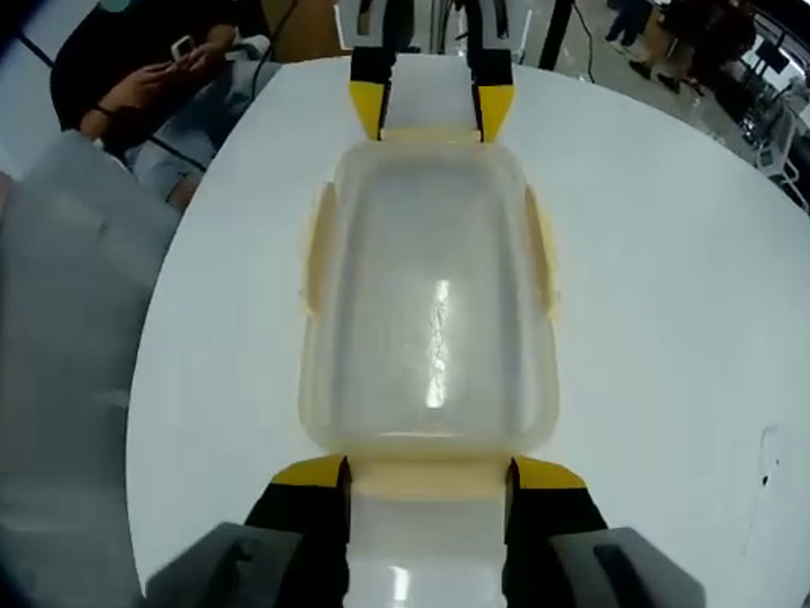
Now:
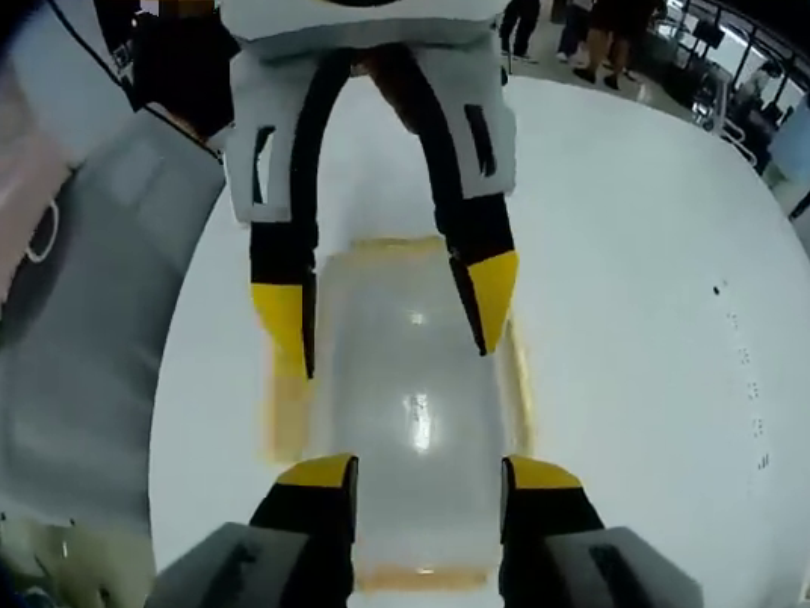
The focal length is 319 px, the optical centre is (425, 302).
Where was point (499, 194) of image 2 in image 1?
moved
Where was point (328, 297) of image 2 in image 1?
hidden
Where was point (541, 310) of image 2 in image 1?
hidden
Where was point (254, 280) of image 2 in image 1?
moved
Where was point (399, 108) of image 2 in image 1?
moved
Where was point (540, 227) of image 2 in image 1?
[621, 424]
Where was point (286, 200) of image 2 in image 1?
moved
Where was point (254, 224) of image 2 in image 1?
moved
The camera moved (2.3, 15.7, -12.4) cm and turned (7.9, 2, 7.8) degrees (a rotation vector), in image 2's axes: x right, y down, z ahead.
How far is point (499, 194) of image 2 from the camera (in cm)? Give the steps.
In image 1: it moved, so can't triangulate
Depth by eye ≈ 11.2 cm
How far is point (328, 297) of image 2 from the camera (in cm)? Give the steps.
In image 1: hidden, so can't triangulate
Depth by eye ≈ 25.1 cm
